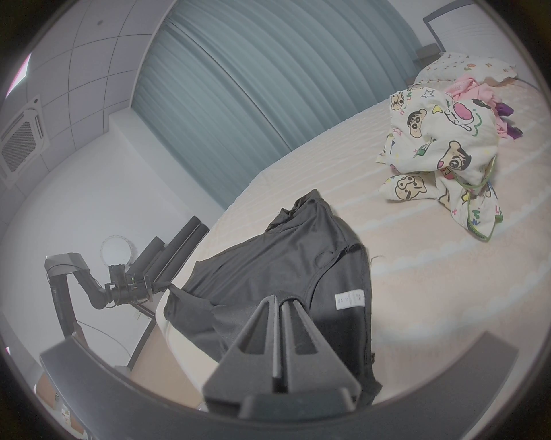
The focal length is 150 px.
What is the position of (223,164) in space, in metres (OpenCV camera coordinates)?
(-0.734, -0.786, 1.946)

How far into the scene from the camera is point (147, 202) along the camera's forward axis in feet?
5.783

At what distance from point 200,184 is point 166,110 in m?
1.293

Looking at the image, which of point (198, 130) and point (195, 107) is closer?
point (195, 107)

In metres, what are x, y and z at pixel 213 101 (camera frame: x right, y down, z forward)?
(-0.719, -1.367, 1.349)

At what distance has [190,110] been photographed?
4.817 ft

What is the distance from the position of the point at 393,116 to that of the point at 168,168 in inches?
106.32

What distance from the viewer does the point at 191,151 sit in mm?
1900

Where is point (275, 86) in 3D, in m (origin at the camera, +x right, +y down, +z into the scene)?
(0.004, -1.271, 1.118)

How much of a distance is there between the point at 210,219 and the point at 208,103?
1.745 meters

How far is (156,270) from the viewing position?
157.5 cm

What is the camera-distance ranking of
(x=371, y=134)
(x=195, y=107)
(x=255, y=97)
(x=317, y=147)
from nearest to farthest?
(x=371, y=134) < (x=317, y=147) < (x=255, y=97) < (x=195, y=107)

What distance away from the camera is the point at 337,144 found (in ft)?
1.947

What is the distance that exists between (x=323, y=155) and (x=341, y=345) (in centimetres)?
64.4

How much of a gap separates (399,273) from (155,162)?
280.7cm

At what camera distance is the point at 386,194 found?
19.5cm

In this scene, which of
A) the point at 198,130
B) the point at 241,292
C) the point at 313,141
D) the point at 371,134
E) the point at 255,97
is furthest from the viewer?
the point at 198,130

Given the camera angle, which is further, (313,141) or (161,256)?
(161,256)

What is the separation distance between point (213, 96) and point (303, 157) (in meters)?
1.449

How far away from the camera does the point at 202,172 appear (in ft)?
7.005

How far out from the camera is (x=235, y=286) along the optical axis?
1.000 feet

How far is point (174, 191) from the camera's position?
2030mm
